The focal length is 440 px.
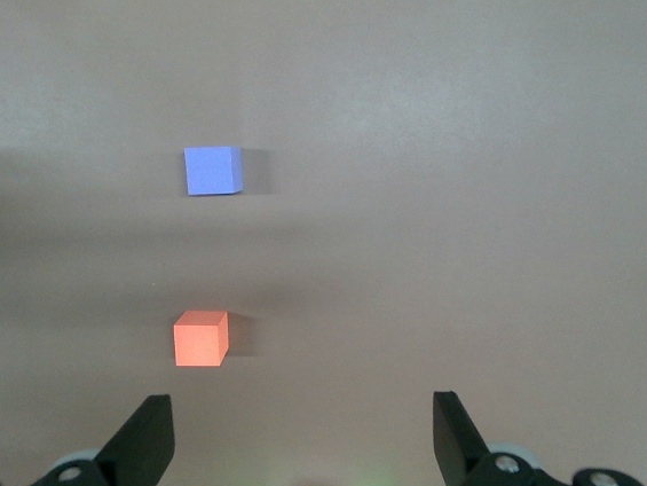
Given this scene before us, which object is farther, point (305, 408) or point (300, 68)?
point (305, 408)

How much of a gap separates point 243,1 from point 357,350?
518 millimetres

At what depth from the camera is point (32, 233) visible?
2.155 ft

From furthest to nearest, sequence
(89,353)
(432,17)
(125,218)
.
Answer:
1. (89,353)
2. (125,218)
3. (432,17)

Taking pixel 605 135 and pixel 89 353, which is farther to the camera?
pixel 89 353

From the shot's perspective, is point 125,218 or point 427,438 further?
point 427,438

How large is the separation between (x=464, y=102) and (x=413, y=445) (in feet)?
1.74

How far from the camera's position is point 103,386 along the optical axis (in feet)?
2.31

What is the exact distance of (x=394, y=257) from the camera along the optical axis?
648mm

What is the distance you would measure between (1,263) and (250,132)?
1.393 feet

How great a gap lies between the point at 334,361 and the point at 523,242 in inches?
13.12

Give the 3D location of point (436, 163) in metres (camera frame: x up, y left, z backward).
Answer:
(0.112, -0.159, -0.619)

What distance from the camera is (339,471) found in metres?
0.72

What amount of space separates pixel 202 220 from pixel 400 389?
0.40m

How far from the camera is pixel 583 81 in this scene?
1.937ft

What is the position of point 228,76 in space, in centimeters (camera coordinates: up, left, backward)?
(22.8, 13.0, -60.4)

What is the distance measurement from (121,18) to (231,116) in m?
0.19

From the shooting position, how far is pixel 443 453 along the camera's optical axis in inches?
5.26

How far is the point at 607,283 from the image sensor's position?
646 mm

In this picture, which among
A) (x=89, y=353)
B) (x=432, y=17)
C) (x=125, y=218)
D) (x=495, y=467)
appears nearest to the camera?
(x=495, y=467)

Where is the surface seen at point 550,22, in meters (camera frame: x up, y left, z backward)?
(0.294, -0.302, -0.577)

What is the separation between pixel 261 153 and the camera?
2.046 feet

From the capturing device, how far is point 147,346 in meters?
0.69
